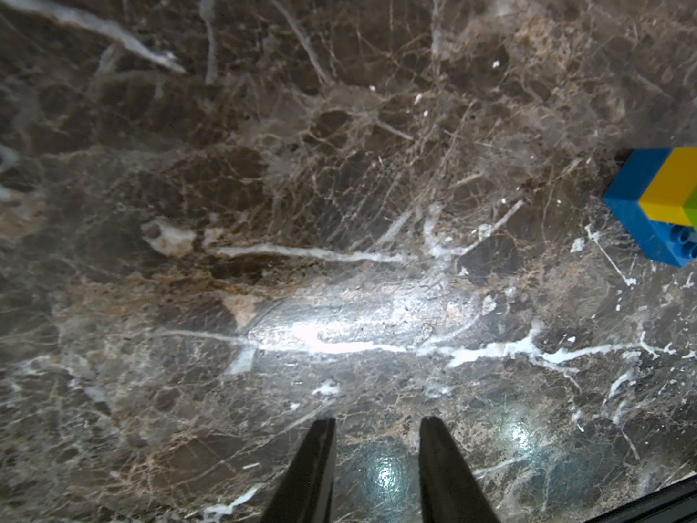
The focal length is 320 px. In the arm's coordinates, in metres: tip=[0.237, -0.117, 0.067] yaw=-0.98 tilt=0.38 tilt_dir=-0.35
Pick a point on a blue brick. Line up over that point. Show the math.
Blue brick: at (668, 243)
Where the gripper would land: (337, 335)
Gap right in the picture ≈ 0.180 m
Gap up in the picture ≈ 0.033 m
Picture right, in the arm's axes = (cos(yaw), sin(yaw)) = (cos(-0.98), sin(-0.98)) = (0.557, -0.830)
Picture up, in the arm's axes = (-sin(yaw), cos(yaw)) = (0.830, 0.557)
Move = gap right · picture right + gap up · picture up = 0.180 · (0.557, -0.830) + 0.033 · (0.830, 0.557) = (0.128, -0.131) m
Target = tip + move = (0.237, -0.117) + (0.128, -0.131) = (0.365, -0.248) m
Length of the move = √(0.128² + (-0.131)²) = 0.183 m
Lined up before moving (within 0.02 m)? 0.183 ≥ 0.02, so no
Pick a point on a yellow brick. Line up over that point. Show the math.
Yellow brick: at (687, 165)
Where the gripper would land: (337, 335)
Gap right in the picture ≈ 0.167 m
Gap up in the picture ≈ 0.072 m
Picture right, in the arm's axes = (cos(yaw), sin(yaw)) = (cos(-0.98), sin(-0.98)) = (0.557, -0.830)
Picture up, in the arm's axes = (-sin(yaw), cos(yaw)) = (0.830, 0.557)
Move = gap right · picture right + gap up · picture up = 0.167 · (0.557, -0.830) + 0.072 · (0.830, 0.557) = (0.153, -0.099) m
Target = tip + move = (0.237, -0.117) + (0.153, -0.099) = (0.390, -0.216) m
Length of the move = √(0.153² + (-0.099)²) = 0.182 m
Lined up before moving (within 0.02 m)? 0.182 ≥ 0.02, so no
